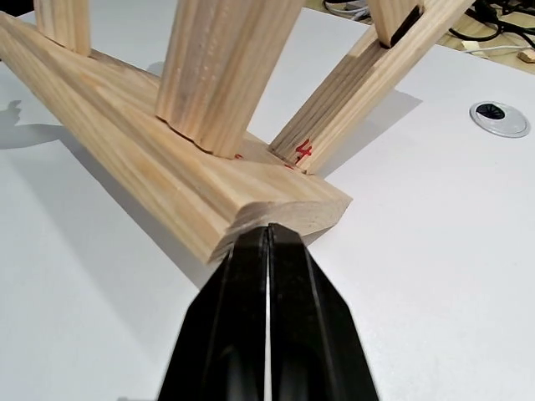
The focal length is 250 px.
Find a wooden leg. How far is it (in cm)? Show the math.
Position in the image: (227, 42)
Opposite edges: (170, 38), (267, 81)
Apparent size = sqrt((267 - 170)^2 + (81 - 38)^2) = 106 px
True size ≈ 4.2 cm
Distance = focal length * true size / apparent size = 250 * 4.2 / 106 = 9.9 cm
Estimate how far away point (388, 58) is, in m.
0.17
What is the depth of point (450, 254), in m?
0.18
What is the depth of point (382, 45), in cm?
16.8
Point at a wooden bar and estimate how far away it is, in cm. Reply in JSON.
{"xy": [62, 18], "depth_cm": 15.6}
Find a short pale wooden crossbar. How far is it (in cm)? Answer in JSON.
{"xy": [170, 135], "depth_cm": 10.8}
